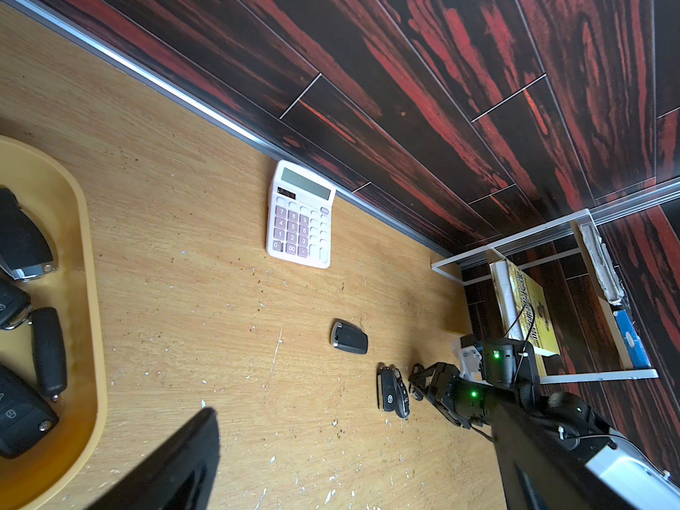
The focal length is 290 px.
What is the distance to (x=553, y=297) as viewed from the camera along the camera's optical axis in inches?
29.88

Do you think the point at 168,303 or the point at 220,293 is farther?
the point at 220,293

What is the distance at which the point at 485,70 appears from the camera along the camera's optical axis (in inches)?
15.68

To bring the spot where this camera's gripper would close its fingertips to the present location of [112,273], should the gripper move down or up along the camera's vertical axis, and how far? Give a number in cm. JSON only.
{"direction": "up", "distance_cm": 3.3}

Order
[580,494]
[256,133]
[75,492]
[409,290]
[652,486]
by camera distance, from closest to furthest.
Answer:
[580,494], [75,492], [652,486], [256,133], [409,290]

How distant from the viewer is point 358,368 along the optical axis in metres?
0.494

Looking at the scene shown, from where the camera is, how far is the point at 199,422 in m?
0.090

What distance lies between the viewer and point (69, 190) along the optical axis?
0.252 metres

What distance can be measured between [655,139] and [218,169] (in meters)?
0.776

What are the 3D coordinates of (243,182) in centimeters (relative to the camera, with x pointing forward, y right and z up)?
(44.8, -14.7, 10.3)

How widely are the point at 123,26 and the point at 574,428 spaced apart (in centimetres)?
72.2

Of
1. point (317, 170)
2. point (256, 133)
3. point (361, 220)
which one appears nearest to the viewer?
point (256, 133)

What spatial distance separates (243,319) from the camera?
38.1 cm

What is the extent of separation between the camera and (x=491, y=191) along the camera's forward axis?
649 mm

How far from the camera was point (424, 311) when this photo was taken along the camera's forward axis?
70.5 cm

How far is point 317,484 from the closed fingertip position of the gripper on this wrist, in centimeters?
37.2

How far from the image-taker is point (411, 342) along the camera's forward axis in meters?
0.628

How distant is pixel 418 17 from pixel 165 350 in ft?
1.508

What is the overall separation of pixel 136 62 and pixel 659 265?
42.11 inches

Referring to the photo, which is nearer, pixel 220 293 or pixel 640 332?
pixel 220 293

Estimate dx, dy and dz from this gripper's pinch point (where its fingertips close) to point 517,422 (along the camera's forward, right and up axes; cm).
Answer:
(-1.3, 4.8, 0.5)

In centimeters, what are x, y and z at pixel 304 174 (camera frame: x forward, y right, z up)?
(49.1, -5.8, 12.7)

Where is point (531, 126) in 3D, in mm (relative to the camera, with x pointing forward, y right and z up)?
(484, 333, 209)

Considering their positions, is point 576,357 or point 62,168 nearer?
point 62,168

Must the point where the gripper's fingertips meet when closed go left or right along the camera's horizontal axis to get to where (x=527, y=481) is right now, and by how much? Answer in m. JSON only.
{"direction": "right", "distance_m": 0.046}

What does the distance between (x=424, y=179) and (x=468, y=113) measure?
16.7cm

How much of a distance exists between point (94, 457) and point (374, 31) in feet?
1.662
